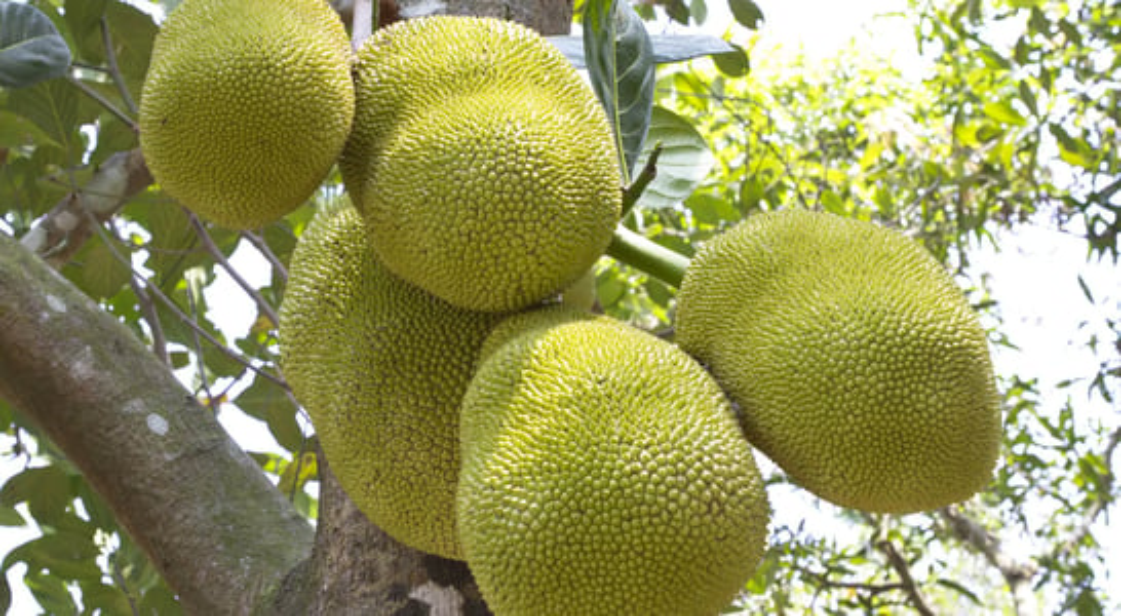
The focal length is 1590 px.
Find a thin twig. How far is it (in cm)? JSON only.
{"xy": [179, 311], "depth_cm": 175.5}
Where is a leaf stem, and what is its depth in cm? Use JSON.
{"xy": [113, 66], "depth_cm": 180.8}
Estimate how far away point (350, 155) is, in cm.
129.1
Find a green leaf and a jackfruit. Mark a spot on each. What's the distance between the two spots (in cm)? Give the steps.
Green leaf: at (658, 44), depth ~ 143.7 cm
Jackfruit: at (378, 378), depth ~ 127.6 cm
Offset across the image ~ 37.6 cm
Depth offset = 143.7 - 127.6 = 16.1 cm
Distance = sqrt(offset across the image**2 + depth offset**2) = sqrt(37.6**2 + 16.1**2) = 40.9 cm
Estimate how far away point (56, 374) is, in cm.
149.4
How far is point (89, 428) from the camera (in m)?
1.490
